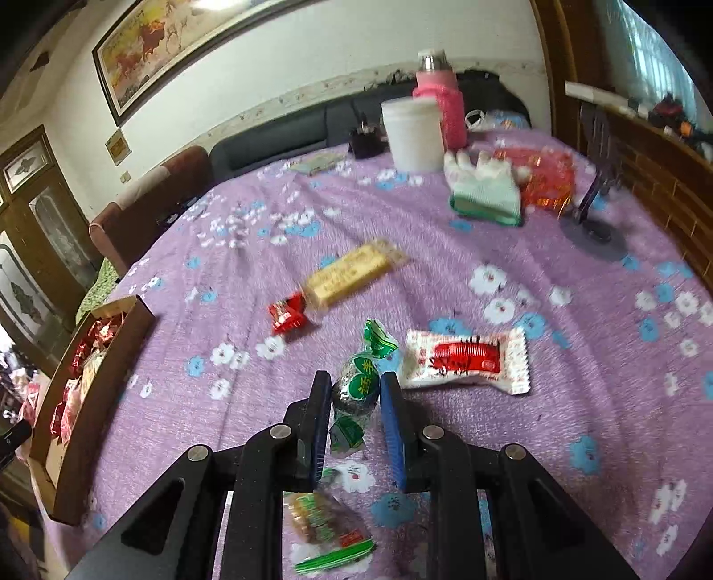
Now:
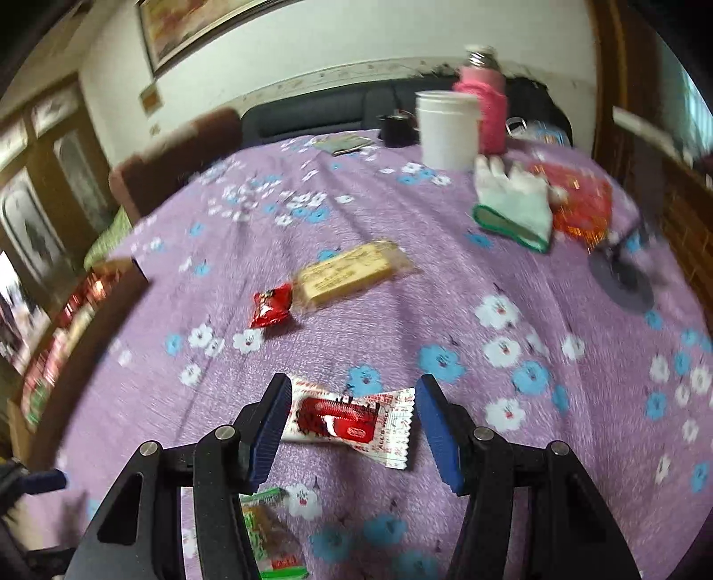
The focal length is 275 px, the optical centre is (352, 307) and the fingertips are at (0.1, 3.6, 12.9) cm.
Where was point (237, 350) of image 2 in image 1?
[262, 358]
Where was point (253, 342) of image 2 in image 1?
[276, 348]
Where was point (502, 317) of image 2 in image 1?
[493, 283]
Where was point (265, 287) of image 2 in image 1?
[276, 299]
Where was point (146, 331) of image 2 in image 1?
[164, 361]
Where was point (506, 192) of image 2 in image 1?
[476, 180]
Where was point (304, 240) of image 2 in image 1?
[303, 253]
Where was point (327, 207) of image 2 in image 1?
[318, 221]
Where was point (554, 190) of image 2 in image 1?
[519, 170]
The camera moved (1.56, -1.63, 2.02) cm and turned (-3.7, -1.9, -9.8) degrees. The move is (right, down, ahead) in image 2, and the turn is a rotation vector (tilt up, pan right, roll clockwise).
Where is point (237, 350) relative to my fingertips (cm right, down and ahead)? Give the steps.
In image 1: (262, 358)
Lens distortion: too large to triangulate
Depth ≈ 17.9 cm
Right of the camera ≈ -8.1 cm
Down from the camera ≈ 3.0 cm
From the fingertips = (right, down, depth) − fingertips = (-8.1, 3.0, 17.9) − (0.1, 3.6, 12.9) = (-8.2, -0.6, 5.0) cm
Would closing now pinch that exact spot? no
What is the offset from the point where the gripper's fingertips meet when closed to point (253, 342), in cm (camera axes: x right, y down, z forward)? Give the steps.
In image 1: (276, 348)
Lens distortion: too large to triangulate
Depth ≈ 18.1 cm
Right of the camera ≈ -6.9 cm
Down from the camera ≈ 2.4 cm
From the fingertips = (right, down, depth) − fingertips = (-6.9, 2.4, 18.1) − (0.1, 3.6, 12.9) = (-7.0, -1.2, 5.2) cm
Would closing now pinch that exact spot? no
